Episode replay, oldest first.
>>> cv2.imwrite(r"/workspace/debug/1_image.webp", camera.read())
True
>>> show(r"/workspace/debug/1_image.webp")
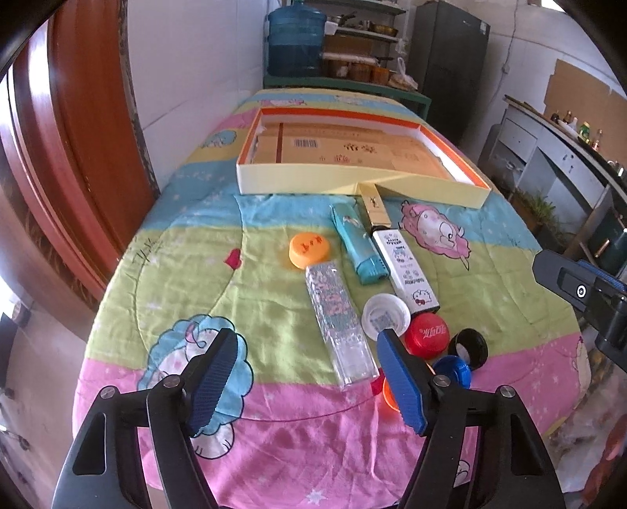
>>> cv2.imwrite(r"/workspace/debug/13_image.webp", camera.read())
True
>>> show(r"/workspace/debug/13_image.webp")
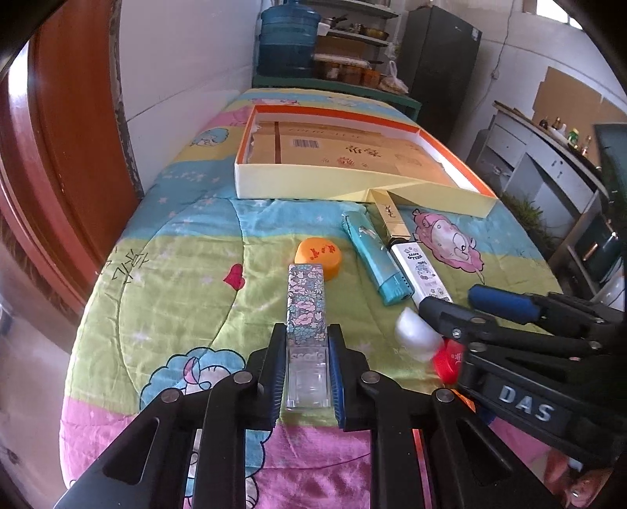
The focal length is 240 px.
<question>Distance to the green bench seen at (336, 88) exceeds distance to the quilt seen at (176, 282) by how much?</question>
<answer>0.724 metres</answer>
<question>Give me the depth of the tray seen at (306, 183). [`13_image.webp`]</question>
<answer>0.194 metres</answer>
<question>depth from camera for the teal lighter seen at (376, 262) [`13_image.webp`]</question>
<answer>0.158 metres</answer>
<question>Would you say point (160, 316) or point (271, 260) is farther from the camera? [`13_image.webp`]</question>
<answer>point (271, 260)</answer>
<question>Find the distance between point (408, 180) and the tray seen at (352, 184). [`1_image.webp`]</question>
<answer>0.060 metres</answer>
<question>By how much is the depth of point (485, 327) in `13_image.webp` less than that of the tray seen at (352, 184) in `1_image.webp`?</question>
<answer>0.147 metres</answer>
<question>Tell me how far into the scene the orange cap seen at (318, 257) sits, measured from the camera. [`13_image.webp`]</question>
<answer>0.153 metres</answer>
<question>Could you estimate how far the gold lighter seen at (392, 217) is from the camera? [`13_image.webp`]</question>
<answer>0.182 metres</answer>
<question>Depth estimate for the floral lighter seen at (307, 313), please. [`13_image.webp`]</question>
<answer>0.117 metres</answer>
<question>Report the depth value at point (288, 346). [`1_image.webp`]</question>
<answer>0.139 metres</answer>
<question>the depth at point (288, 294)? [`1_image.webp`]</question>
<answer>0.161 metres</answer>
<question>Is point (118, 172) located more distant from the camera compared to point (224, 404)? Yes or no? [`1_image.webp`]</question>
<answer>yes</answer>
